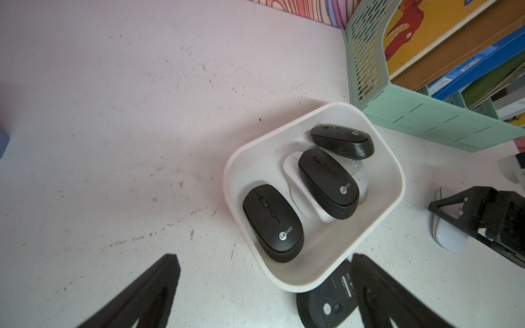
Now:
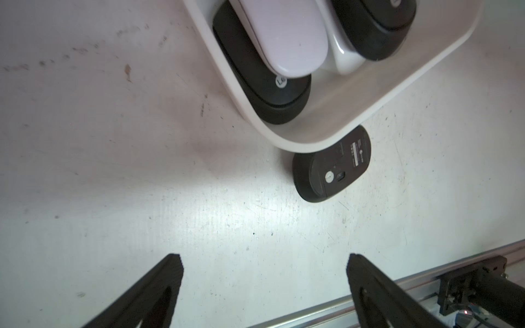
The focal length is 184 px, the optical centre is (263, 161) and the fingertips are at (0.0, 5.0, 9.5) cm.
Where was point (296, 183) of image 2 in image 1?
[301, 315]
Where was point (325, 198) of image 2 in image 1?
out of view
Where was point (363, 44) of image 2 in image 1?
[331, 212]
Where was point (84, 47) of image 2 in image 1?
[173, 222]
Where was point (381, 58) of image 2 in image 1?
[346, 218]
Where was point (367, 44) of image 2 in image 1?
[334, 212]
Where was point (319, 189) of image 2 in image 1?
[320, 321]
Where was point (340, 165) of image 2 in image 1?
[335, 297]
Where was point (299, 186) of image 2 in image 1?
[302, 318]
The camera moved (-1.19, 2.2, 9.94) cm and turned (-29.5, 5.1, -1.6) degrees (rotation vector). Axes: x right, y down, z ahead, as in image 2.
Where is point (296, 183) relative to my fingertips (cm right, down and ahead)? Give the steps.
Same point in image 1: (301, 315)
Lens distortion: small
With the camera's turn undone = (301, 315) rotated by (29.5, -5.1, 1.6) degrees = (275, 195)
Shift in x = 275 - 296 = -21 px
Pixels from centre = 275 - 263 = 12 px
Depth = (focal length * move right - pixels from centre * move ahead) / shift = (184 * (-1.19) - 12 * 9.94) / (-21) = (-218.96 - 119.28) / (-21) = -338.24 / (-21) = 16.1 cm
Right of the camera = (x - centre x) * depth / focal length = (296 - 263) * 16.1 / 184 = 2.9 cm
Down from the camera = (y - centre y) * depth / focal length = (183 - 161) * 16.1 / 184 = 1.9 cm
From the fingertips = (right, down, depth) - fingertips = (2.9, 1.9, 16.1) - (0.0, 5.0, 9.5) = (2.9, -3.1, 6.6) cm
Would closing now pinch that exact spot? no
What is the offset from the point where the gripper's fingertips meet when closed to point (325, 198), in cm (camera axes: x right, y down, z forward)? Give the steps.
Same point in image 1: out of view, so can't triangulate
Depth: about 17.3 cm
Right of the camera: about 5.9 cm
Down from the camera: about 3.3 cm
From the fingertips = (right, down, depth) - fingertips = (5.9, 3.3, 17.3) - (0.0, 5.0, 9.5) = (5.9, -1.7, 7.8) cm
Would closing now pinch that exact spot? no
